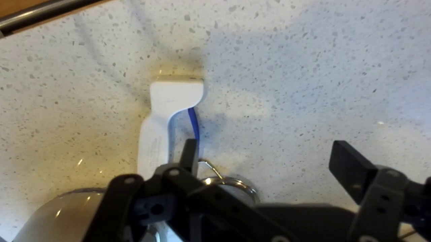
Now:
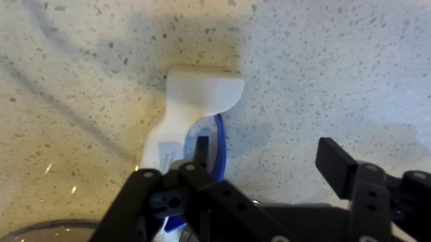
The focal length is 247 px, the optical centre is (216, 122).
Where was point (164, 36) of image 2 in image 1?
[148, 56]
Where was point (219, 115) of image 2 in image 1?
[193, 110]
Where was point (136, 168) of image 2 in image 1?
[138, 150]
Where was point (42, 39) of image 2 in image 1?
[72, 63]
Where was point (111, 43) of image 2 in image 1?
[114, 63]
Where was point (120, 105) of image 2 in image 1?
[123, 104]
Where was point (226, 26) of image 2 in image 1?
[190, 46]
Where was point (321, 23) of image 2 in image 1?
[262, 39]
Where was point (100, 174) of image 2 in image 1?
[114, 154]
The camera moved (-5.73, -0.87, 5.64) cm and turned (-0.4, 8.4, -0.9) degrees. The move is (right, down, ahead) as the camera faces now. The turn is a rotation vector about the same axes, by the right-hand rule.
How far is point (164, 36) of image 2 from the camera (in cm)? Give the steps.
In image 1: (148, 56)
Lens distortion: small
Without the rotation = (148, 56) rotated by (0.4, -8.4, 0.9) degrees = (108, 49)
Shift in x = 108 − 164 = -56 px
Pixels from centre = 108 − 216 = -108 px
Depth = (focal length × move right − pixels from centre × move ahead) ÷ shift = (247 × (-5.73) − (-108) × 5.64) ÷ (-56) = (-1415.31 − (-609.12)) ÷ (-56) = -806.19 ÷ (-56) = 14.4 cm
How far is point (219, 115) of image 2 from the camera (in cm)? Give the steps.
In image 1: (193, 110)
Lens distortion: small
Without the rotation = (193, 110) rotated by (0.4, -8.4, 0.9) degrees = (156, 107)
Shift in x = 156 − 219 = -63 px
Pixels from centre = 156 − 216 = -60 px
Depth = (focal length × move right − pixels from centre × move ahead) ÷ shift = (247 × (-5.73) − (-60) × 5.64) ÷ (-63) = (-1415.31 − (-338.4)) ÷ (-63) = -1076.91 ÷ (-63) = 17.1 cm
